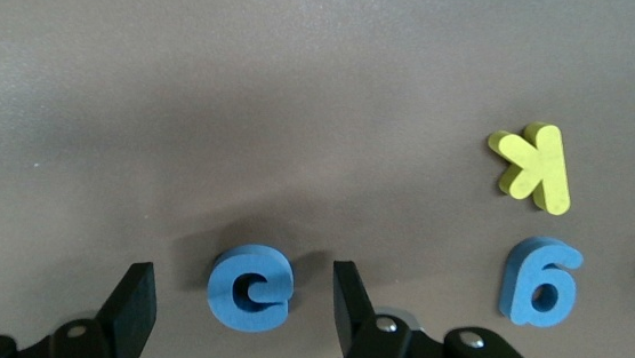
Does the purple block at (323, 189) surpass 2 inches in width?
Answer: I can't find the purple block in this picture.
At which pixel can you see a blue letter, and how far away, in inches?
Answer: (250, 288), 6.4 inches
